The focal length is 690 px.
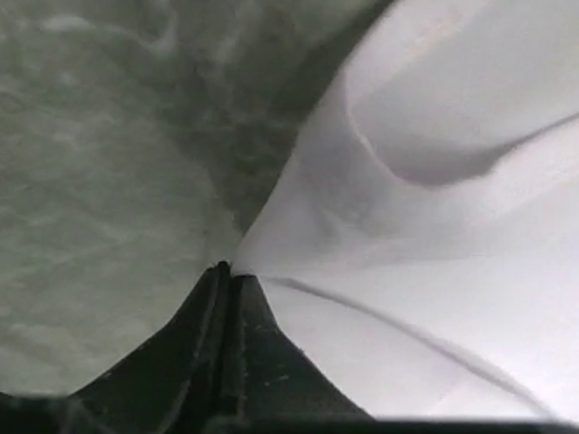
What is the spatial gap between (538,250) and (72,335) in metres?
0.138

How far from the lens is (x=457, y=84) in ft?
0.496

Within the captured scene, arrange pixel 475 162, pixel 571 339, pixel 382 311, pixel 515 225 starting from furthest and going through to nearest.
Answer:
1. pixel 571 339
2. pixel 382 311
3. pixel 515 225
4. pixel 475 162

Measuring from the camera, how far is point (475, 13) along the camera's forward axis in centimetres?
13.9

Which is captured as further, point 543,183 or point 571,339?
point 571,339

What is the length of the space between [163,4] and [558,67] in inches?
3.48

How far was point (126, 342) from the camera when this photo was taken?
0.201m

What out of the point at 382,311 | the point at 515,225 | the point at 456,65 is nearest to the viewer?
the point at 456,65

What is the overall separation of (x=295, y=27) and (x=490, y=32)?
4.2cm

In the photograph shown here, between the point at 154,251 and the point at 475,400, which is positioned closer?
the point at 154,251

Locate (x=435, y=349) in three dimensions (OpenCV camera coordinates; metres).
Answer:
(0.050, 0.045, 0.237)

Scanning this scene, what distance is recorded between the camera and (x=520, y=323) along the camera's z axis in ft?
0.775

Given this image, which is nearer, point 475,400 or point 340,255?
point 340,255

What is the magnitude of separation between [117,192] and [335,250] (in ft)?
0.200

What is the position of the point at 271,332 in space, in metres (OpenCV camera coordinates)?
(-0.003, 0.018, 0.107)

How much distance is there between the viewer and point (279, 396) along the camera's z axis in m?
0.081

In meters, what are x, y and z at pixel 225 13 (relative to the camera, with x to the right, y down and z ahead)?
(-0.012, -0.039, 0.128)

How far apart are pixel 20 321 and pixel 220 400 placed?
0.122 meters

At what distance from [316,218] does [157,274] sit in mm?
45

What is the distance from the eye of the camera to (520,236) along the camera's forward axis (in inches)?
7.72

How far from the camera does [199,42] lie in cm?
13.2

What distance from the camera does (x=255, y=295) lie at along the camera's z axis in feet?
0.416

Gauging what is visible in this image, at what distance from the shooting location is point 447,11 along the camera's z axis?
0.137 meters
